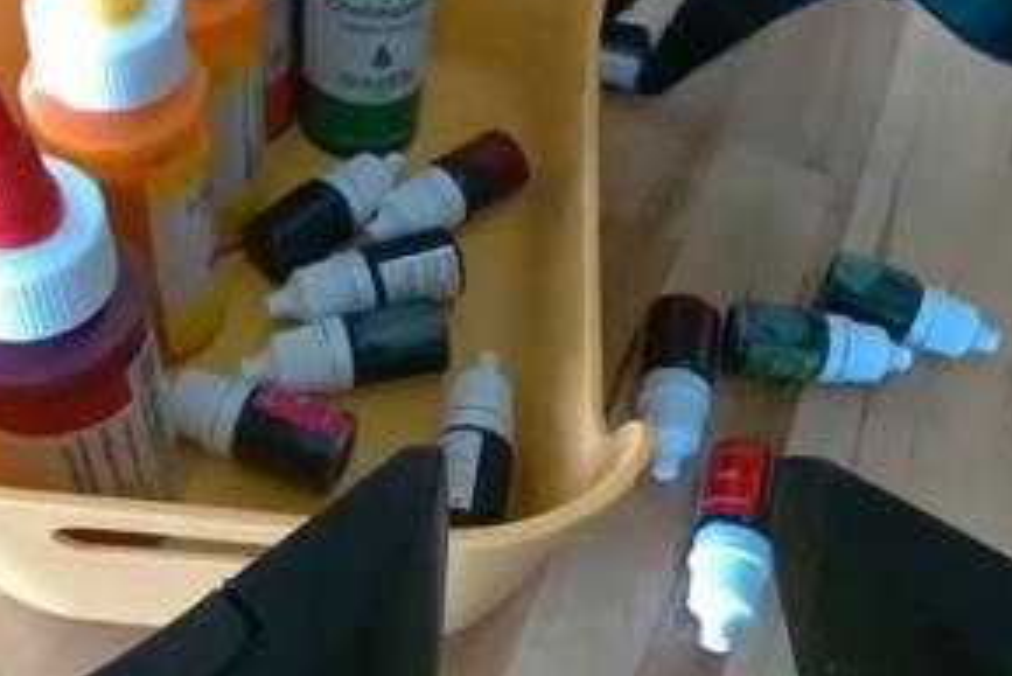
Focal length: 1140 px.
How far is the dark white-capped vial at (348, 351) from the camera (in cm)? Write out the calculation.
True size ≈ 4.8 cm
Endpoints: (243, 371), (446, 333)
Size in the image = √((446 − 243)² + (371 − 333)²) = 207 px
Distance = focal length × true size / size in the image = 1140 × 4.8 / 207 = 26.4 cm
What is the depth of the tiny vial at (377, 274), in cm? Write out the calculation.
True size ≈ 4.4 cm
Endpoints: (279, 289), (459, 262)
Size in the image = √((459 − 279)² + (289 − 262)²) = 182 px
Distance = focal length × true size / size in the image = 1140 × 4.4 / 182 = 27.6 cm
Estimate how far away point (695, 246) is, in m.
0.33
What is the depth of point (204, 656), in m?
0.07
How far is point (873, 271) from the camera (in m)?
0.31
